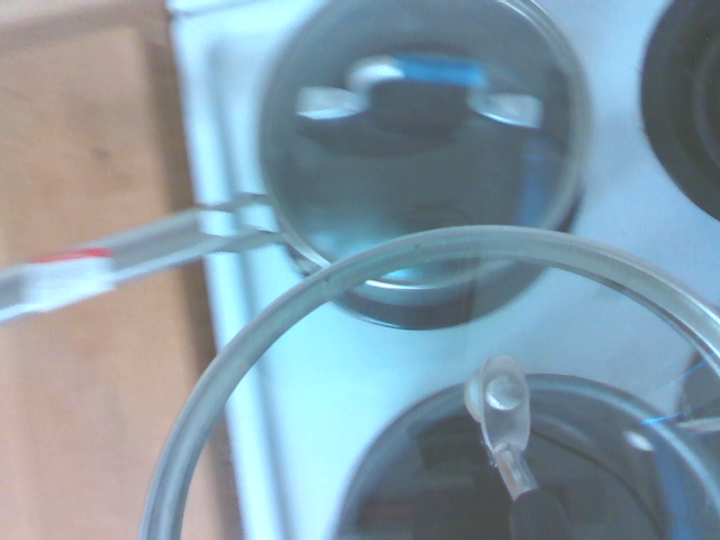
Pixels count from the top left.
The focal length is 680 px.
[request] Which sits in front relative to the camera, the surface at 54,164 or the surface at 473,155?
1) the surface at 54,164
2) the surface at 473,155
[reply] 2
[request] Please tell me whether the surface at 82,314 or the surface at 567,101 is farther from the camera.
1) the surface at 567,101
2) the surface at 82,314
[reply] 2
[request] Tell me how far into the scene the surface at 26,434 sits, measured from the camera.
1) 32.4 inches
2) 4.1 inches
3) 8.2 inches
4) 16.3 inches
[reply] 4
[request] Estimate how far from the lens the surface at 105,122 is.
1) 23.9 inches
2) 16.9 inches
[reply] 2
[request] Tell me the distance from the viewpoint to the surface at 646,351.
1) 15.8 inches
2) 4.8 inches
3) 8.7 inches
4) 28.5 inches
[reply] 1
